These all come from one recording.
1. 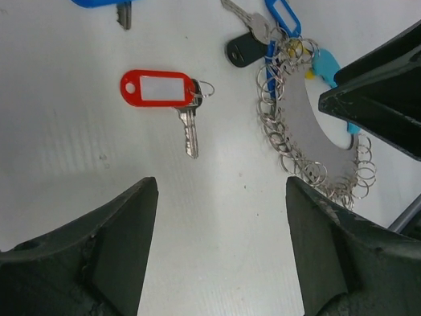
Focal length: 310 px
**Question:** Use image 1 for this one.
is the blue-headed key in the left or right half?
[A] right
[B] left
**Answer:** [A] right

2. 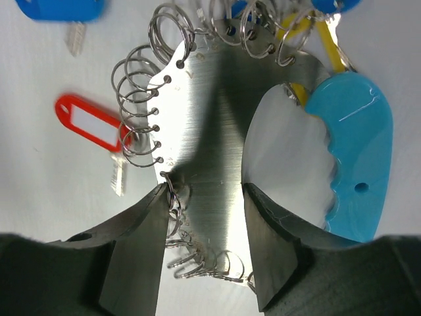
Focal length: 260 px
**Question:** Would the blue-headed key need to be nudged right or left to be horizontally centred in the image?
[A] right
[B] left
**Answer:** [A] right

